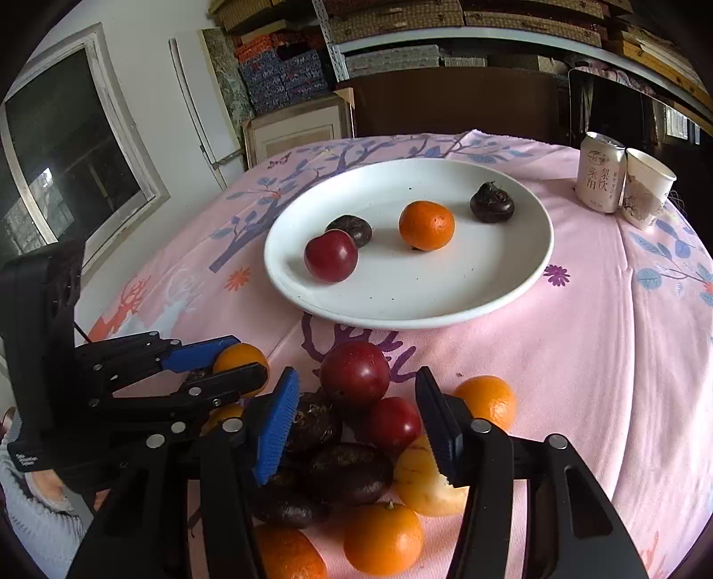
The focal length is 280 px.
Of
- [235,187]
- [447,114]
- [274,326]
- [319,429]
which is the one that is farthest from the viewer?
[447,114]

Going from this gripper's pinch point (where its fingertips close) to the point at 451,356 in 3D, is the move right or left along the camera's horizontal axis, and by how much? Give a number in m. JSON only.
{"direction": "right", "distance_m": 0.058}

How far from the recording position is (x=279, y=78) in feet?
3.319

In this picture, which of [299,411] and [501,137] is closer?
[299,411]

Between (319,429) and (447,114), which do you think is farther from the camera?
(447,114)

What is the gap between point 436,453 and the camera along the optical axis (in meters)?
0.080

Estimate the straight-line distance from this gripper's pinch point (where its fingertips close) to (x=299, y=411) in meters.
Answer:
0.042

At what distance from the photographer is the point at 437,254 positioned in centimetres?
22.3

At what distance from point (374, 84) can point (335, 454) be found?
1219 mm

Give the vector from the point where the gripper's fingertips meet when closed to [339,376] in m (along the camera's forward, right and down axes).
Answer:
(0.010, -0.011, 0.001)

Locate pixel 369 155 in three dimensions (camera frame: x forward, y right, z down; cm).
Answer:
(42.9, 1.8, -25.9)

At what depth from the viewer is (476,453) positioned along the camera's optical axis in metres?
0.067

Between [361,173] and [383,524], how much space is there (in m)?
0.340

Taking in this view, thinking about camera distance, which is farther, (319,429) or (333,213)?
(333,213)

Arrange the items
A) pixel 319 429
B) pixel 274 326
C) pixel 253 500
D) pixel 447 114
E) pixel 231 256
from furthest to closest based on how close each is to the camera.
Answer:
pixel 447 114, pixel 231 256, pixel 274 326, pixel 319 429, pixel 253 500

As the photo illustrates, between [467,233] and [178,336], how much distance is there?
0.999 ft

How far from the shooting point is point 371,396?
0.454 ft

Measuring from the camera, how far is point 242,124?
3.871ft

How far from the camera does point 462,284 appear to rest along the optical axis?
19.4cm

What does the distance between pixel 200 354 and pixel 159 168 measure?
4.265 ft

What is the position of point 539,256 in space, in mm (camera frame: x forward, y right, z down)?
(161, 127, -33)

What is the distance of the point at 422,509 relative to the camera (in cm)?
9.0

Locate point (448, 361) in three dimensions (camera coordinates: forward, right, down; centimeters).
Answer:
(16.4, 5.7, 3.6)

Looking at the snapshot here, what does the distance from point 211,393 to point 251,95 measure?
1657mm

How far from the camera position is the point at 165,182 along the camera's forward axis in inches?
38.28

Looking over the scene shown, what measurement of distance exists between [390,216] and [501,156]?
9.59 inches

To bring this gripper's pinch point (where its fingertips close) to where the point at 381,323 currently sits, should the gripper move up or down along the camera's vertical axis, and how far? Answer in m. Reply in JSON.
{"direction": "up", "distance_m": 0.026}
